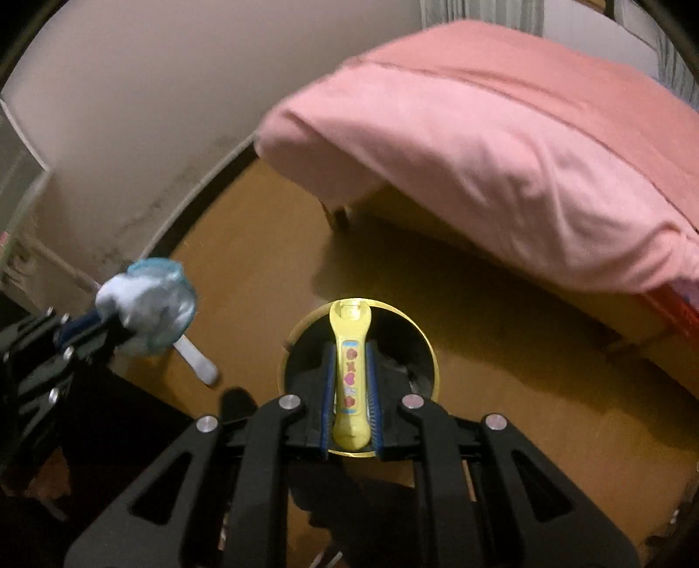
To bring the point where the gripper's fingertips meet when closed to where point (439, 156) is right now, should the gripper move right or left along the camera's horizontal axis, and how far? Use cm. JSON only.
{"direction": "right", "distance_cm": 11.5}

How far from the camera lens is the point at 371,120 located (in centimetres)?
33.0

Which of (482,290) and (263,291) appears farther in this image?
(263,291)

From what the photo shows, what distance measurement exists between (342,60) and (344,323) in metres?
1.716

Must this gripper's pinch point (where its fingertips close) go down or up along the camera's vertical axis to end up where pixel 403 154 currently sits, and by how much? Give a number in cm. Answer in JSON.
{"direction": "up", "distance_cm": 21.6}

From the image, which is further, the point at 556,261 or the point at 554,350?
the point at 554,350

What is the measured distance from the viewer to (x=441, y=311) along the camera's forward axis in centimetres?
65.3

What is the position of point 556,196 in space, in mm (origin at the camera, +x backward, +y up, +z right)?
(-257, 116, 265)

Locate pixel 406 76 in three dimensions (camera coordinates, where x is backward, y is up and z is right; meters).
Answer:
(-0.466, 0.482, 0.128)

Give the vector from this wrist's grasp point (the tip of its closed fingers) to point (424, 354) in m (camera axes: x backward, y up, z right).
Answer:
(-0.261, -0.067, 0.111)

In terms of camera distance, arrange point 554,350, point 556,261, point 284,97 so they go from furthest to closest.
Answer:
point 284,97
point 554,350
point 556,261

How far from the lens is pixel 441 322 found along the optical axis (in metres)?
0.640

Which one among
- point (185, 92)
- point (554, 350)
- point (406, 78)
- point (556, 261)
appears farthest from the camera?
point (185, 92)

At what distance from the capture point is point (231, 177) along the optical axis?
1.027 meters

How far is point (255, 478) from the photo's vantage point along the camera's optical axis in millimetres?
47

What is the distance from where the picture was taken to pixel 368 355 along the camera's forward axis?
0.110 metres

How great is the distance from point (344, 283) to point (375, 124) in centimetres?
46.1

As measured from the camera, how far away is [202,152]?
2.785 ft

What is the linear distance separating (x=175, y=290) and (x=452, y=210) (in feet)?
1.186

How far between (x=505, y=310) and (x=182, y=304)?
2.321 feet

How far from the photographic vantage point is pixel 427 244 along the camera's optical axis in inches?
29.36

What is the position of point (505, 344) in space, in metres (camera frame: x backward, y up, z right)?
(-0.584, -0.145, 0.388)

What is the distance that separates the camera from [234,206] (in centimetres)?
95.8

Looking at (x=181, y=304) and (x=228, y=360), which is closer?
(x=181, y=304)

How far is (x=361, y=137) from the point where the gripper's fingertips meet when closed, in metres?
0.325

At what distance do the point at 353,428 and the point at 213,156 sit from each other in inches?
45.16

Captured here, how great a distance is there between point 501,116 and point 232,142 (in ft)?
3.368
